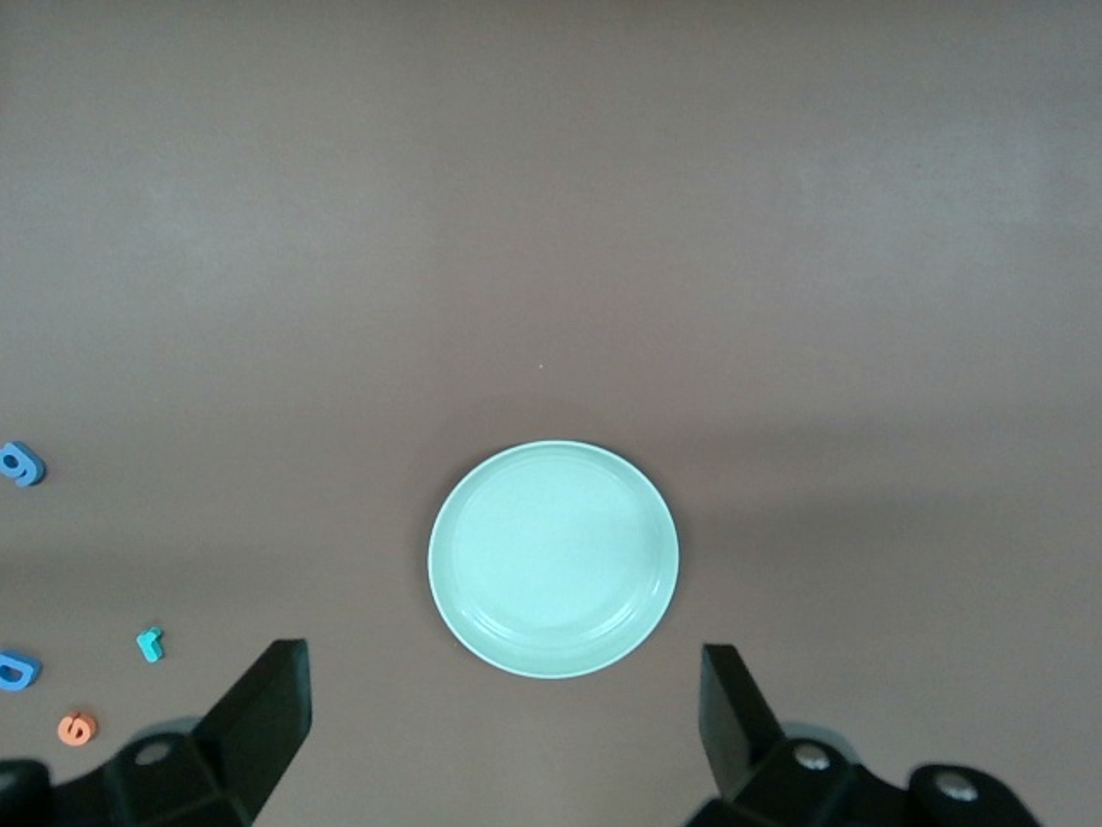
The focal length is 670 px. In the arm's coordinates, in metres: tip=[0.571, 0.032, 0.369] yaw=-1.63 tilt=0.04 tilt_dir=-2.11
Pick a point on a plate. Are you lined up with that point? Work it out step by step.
Plate: pixel (553, 547)
Where the gripper would land: (519, 428)
Error right in the picture ≈ 0.027 m
Error up in the picture ≈ -0.099 m
Picture right, in the arm's axes = (cos(yaw), sin(yaw)) = (cos(-1.63), sin(-1.63)) = (-0.059, -0.998)
Picture up, in the arm's axes = (-sin(yaw), cos(yaw)) = (0.998, -0.059)
Move = error right × picture right + error up × picture up = 0.027 × (-0.059, -0.998) + (-0.099) × (0.998, -0.059) = (-0.100, -0.021) m
Target = tip + move = (0.571, 0.032) + (-0.100, -0.021) = (0.471, 0.011) m
Length of the move = √((-0.100)² + (-0.021)²) = 0.102 m
Lined up (within 0.02 m)? 0.102 ≥ 0.02, so no
